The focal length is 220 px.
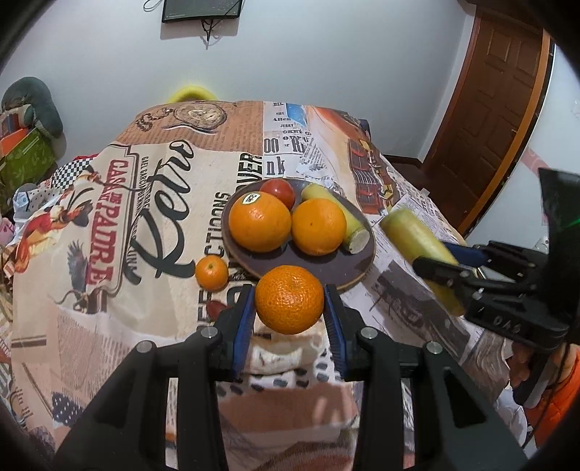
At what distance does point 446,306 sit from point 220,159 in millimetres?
393

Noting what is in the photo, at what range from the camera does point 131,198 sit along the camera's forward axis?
26.9 cm

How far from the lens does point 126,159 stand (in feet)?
1.022

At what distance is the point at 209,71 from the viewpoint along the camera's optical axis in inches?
36.11

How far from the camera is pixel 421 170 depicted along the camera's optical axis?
2000mm

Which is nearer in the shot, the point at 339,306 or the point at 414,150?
the point at 339,306

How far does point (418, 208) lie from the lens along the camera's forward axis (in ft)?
1.240

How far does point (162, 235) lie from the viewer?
23.9 cm

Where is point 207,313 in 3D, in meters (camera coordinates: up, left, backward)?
(-0.076, 0.079, -0.193)

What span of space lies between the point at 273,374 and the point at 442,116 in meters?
2.355

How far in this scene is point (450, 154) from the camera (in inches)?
63.06

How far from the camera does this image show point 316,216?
0.235 metres

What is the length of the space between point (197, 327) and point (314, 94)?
1.454 meters

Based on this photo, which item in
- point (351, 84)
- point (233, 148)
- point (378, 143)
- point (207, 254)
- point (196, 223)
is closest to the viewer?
point (207, 254)

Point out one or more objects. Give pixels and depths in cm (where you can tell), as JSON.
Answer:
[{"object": "newsprint-pattern tablecloth", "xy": [144, 203], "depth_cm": 25.2}, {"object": "dark round plate", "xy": [311, 263], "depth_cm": 25.3}, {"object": "pale cut cane stick", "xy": [347, 224], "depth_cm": 26.0}, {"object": "red tomato", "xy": [278, 191]}]

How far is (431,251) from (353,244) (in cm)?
10.9

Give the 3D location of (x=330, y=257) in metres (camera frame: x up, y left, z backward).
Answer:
(-0.029, -0.047, -0.264)

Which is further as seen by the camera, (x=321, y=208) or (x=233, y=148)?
(x=233, y=148)
